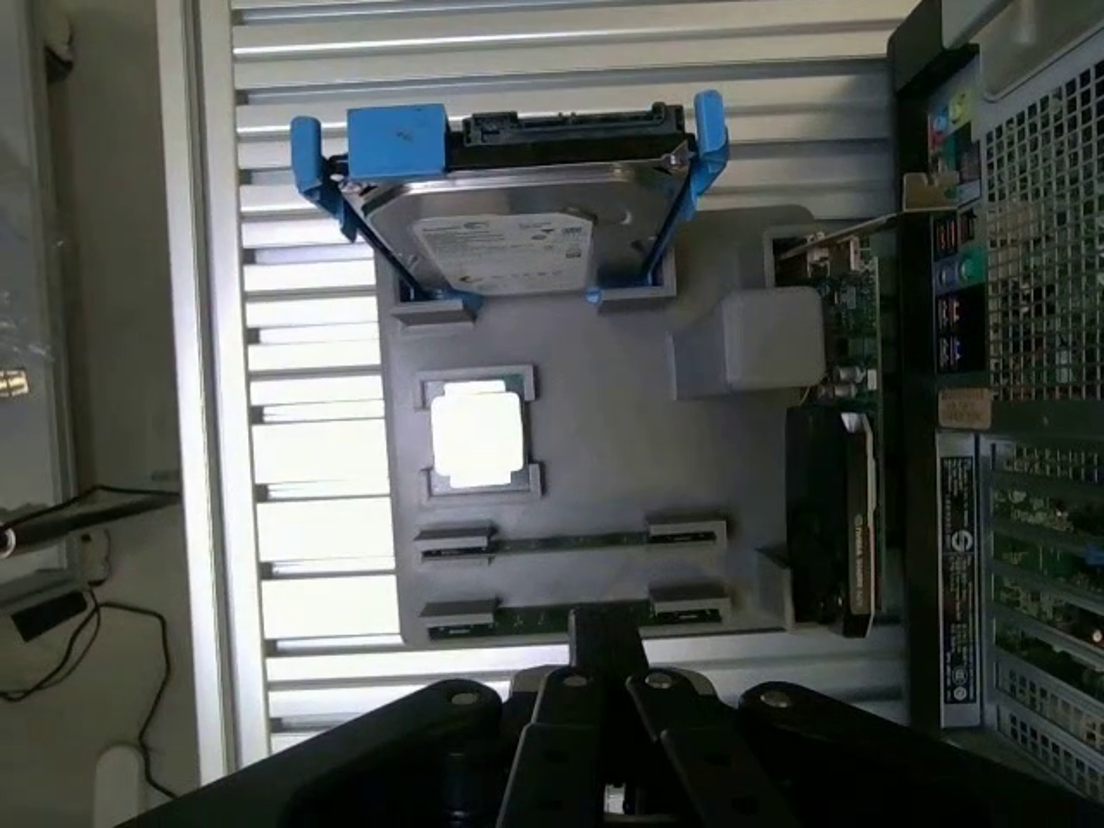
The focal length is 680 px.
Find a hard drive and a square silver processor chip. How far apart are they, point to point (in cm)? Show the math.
Hard drive: at (509, 240), depth ≈ 23.9 cm
Square silver processor chip: at (475, 433), depth ≈ 32.1 cm
Offset across the image ≈ 7.2 cm
Depth offset = 32.1 − 23.9 = 8.2 cm
Distance = √(offset across the image² + depth offset²) = √(7.2² + 8.2²) = 10.9 cm
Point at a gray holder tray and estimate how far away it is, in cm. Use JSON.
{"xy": [587, 447], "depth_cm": 33.4}
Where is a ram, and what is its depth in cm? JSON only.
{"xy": [570, 542], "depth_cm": 33.2}
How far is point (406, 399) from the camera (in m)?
0.335
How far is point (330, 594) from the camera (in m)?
0.344
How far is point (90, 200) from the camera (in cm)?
115.1
